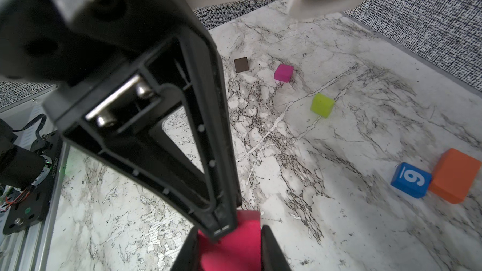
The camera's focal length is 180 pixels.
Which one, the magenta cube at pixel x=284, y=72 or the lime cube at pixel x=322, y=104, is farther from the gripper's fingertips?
The magenta cube.
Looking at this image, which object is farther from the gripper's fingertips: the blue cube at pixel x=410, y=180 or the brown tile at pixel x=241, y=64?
The brown tile.
